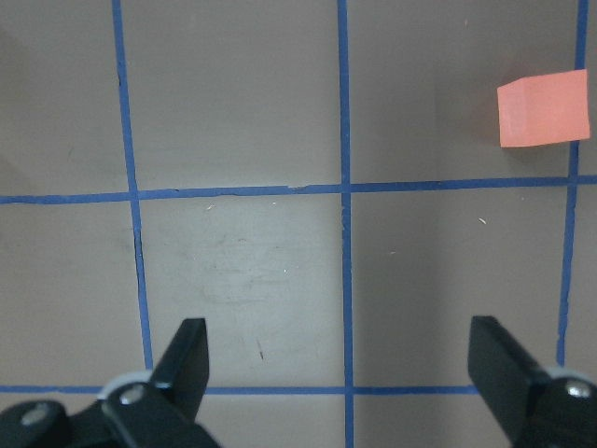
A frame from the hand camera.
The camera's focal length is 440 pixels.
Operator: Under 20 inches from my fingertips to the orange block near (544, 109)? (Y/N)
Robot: Y.
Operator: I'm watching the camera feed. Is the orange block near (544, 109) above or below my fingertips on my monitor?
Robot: Above.
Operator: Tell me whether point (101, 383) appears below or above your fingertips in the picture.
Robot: Below.
